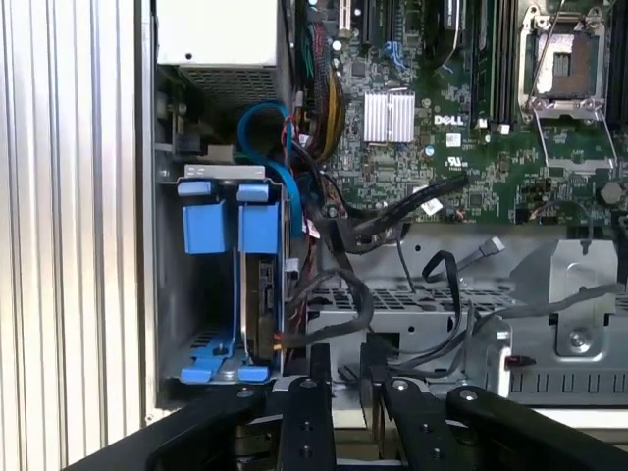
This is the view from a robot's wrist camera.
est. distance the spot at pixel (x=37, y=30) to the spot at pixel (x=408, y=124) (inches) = 13.9
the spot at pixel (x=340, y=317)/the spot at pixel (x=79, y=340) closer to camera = spot at pixel (x=340, y=317)
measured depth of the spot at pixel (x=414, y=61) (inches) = 13.3
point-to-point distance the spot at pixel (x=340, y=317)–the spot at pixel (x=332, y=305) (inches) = 0.8
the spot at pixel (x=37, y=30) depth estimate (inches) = 14.1
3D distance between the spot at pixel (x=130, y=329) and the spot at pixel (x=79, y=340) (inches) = 2.0
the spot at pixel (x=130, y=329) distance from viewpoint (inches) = 14.8
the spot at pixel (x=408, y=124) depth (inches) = 13.3
